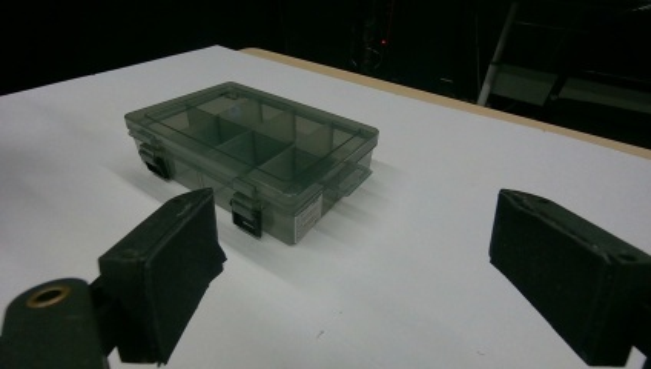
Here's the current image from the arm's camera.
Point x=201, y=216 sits 3.3 inches from the camera.
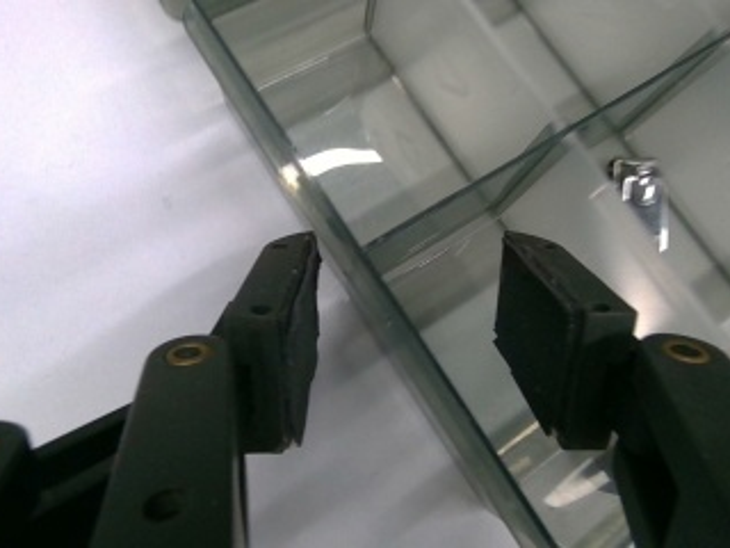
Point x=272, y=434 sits 2.8 inches from the camera.
